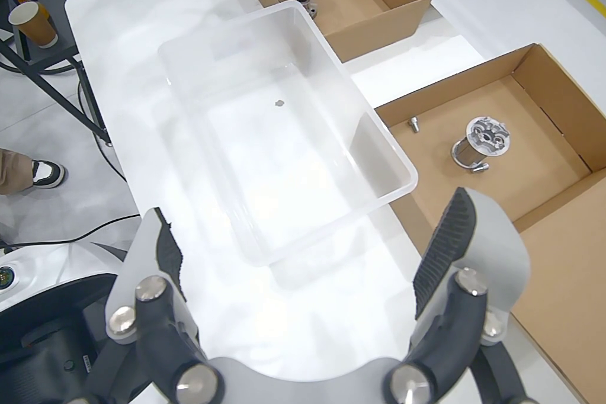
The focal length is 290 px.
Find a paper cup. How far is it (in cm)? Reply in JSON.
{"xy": [34, 21], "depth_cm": 61.5}
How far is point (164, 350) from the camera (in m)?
0.06
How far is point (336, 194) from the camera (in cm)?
38.2
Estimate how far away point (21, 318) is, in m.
0.54
